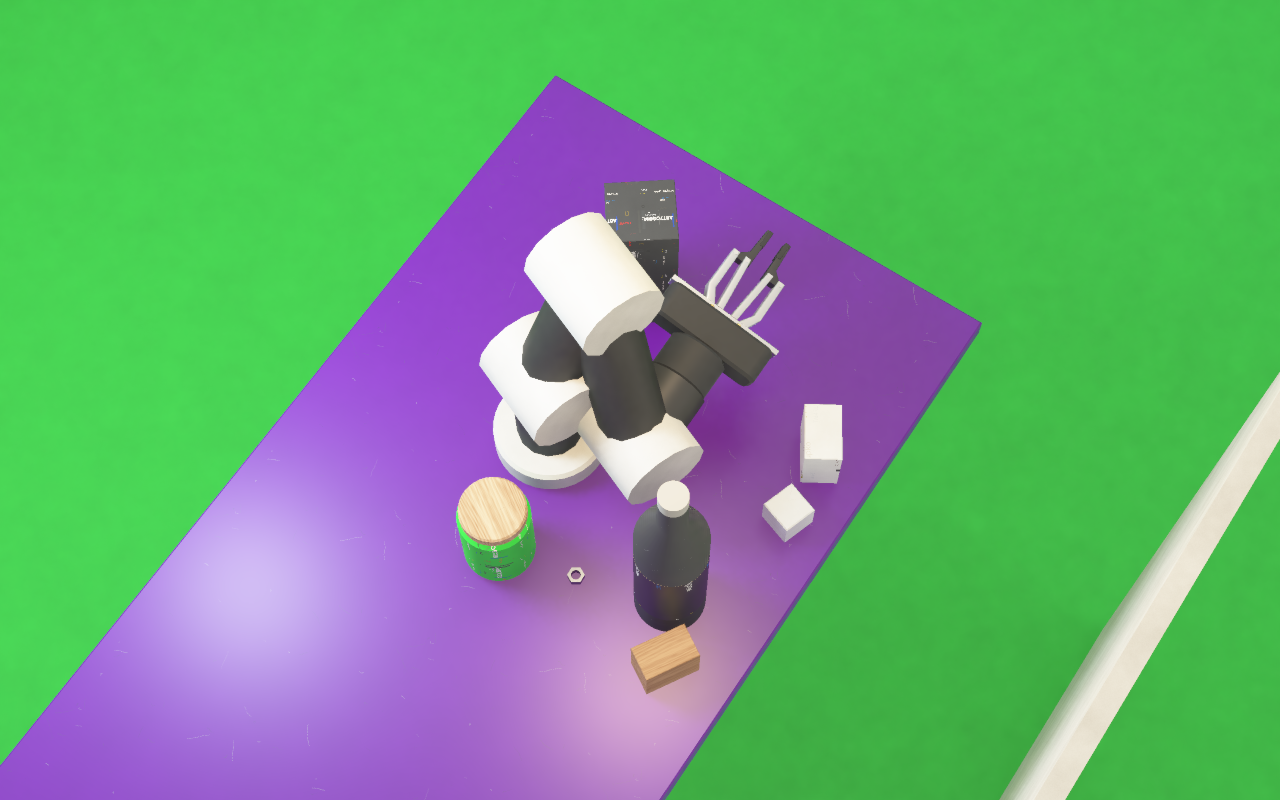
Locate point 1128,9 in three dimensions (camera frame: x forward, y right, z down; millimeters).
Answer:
(3237, 764, -611)

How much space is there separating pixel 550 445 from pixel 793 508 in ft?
0.866

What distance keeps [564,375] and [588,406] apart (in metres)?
0.062

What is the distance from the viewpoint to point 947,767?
9.060 feet

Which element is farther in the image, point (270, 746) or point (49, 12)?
point (49, 12)

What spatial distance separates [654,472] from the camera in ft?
6.818

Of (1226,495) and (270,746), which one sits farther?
(270,746)

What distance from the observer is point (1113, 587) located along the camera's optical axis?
2.861m

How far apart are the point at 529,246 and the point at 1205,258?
120.3 cm

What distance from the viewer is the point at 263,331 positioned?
3.019m

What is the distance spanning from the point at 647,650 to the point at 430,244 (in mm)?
552

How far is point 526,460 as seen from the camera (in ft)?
7.218

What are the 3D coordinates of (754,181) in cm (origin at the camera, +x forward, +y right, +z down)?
(311.7, 17.2, -32.9)

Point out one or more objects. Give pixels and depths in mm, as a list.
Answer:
- block [665,658]: 2094 mm
- bottle [671,560]: 1976 mm

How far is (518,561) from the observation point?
2.143 metres

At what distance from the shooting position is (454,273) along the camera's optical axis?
232.8cm

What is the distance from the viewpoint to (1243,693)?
9.189 feet

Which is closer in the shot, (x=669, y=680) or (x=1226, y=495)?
(x=1226, y=495)
